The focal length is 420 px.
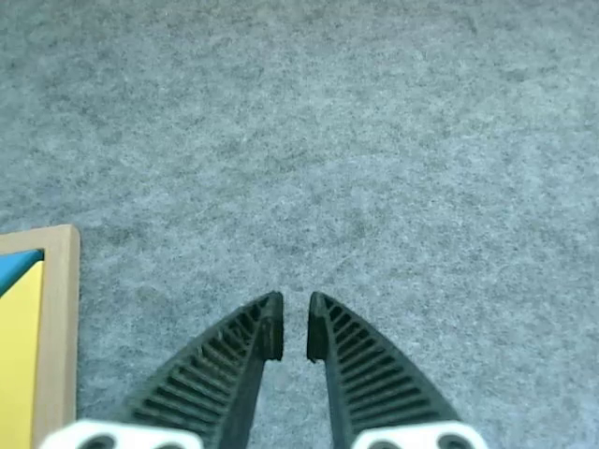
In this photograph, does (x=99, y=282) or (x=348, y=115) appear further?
(x=348, y=115)

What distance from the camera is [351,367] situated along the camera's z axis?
0.096 metres

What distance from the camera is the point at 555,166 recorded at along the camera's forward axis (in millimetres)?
199

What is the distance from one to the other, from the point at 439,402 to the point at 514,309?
0.331ft

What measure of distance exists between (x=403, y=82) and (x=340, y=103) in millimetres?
37

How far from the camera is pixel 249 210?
187 mm

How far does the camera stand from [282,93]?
21.6 cm

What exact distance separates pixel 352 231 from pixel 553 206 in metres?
0.091

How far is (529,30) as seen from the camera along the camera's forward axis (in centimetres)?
24.1

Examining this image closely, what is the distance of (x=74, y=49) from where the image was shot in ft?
0.739

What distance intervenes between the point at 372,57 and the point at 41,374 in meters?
0.208

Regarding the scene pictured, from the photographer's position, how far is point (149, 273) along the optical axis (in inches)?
6.80

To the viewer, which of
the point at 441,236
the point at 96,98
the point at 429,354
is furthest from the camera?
the point at 96,98

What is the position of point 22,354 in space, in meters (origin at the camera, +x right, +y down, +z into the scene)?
(-0.101, 0.046, 0.149)

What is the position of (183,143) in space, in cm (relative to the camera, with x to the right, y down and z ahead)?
(-6.0, -3.9, 20.1)

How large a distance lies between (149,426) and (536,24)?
276 millimetres

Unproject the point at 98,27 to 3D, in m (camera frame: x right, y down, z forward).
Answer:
(-0.116, -0.109, 0.233)

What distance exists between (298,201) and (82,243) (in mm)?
93

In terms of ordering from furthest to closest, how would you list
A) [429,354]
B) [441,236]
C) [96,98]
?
[96,98] > [441,236] > [429,354]

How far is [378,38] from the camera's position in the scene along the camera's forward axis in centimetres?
23.6

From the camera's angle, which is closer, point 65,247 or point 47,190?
point 65,247

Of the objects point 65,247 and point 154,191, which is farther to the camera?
point 154,191

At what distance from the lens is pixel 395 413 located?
0.082 meters
